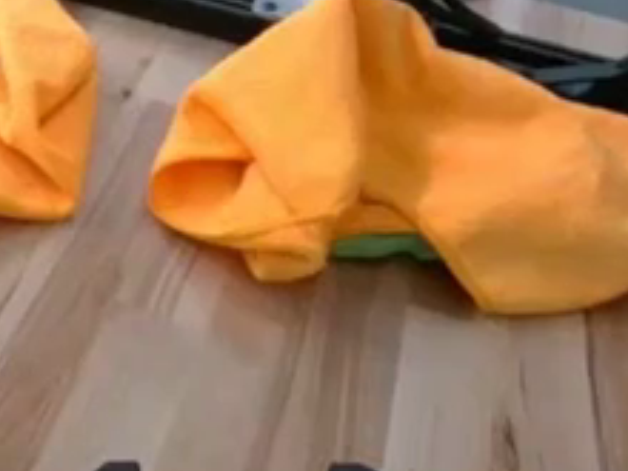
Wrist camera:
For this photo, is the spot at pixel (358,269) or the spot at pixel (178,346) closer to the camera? the spot at pixel (178,346)
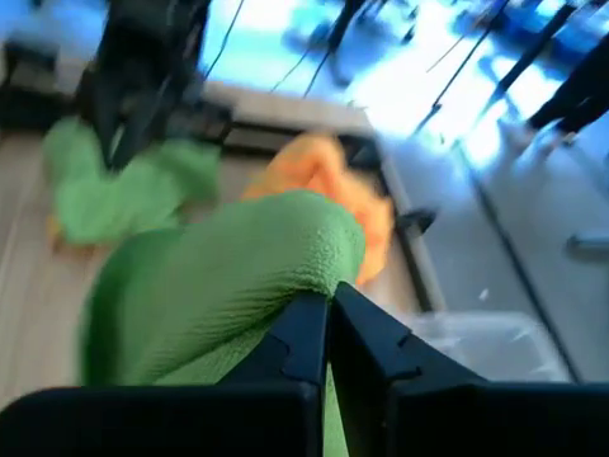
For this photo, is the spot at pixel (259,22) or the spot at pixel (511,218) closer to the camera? the spot at pixel (511,218)
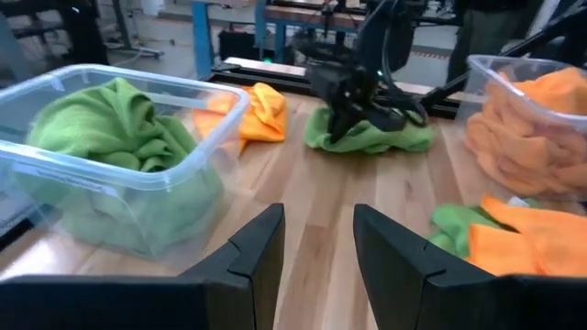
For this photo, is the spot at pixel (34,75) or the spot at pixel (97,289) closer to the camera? the spot at pixel (97,289)
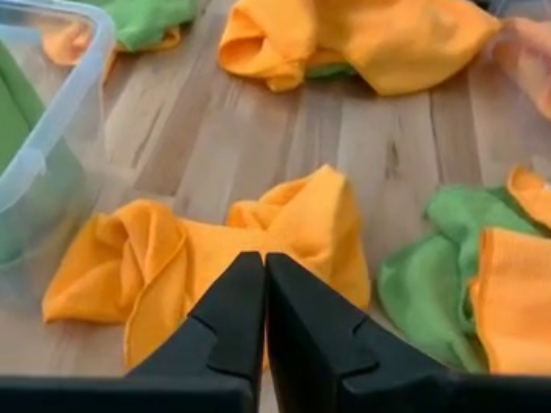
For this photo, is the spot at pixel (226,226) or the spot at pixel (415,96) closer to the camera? the spot at pixel (226,226)
